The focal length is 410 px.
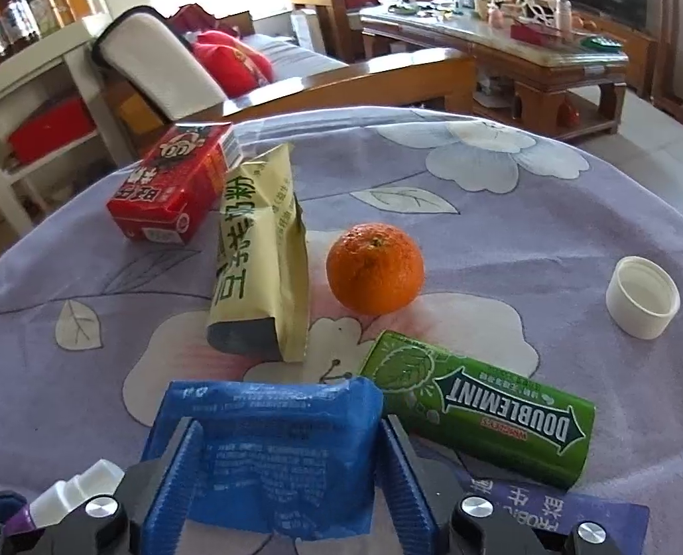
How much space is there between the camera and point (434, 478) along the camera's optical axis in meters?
0.085

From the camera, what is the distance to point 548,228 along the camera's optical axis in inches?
8.13

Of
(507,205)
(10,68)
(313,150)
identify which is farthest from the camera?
(10,68)

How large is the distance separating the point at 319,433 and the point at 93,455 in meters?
0.112

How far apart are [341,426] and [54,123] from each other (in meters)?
1.060

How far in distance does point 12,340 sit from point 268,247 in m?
0.181

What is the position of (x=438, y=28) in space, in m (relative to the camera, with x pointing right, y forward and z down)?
(0.489, 1.641, -1.171)

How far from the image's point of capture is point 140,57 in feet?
2.229

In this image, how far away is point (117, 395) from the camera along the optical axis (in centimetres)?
16.3

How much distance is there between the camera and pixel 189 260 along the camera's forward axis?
8.79 inches

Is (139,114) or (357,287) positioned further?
(139,114)

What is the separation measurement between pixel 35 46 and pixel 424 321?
3.250ft

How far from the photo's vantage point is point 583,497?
10.9 cm

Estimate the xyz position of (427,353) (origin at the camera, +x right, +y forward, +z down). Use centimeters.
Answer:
(3.1, 14.2, 2.6)

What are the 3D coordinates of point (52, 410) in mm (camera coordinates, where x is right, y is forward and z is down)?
(-141, 158, 63)

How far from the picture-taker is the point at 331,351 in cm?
17.1

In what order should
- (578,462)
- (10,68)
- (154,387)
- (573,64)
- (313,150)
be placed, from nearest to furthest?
(578,462) < (154,387) < (313,150) < (10,68) < (573,64)

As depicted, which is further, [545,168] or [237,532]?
[545,168]

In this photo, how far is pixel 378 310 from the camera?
17.2 centimetres

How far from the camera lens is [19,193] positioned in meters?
0.860

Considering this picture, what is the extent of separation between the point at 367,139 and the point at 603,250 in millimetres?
174

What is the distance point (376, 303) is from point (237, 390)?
7.4 centimetres

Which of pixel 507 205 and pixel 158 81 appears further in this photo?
pixel 158 81
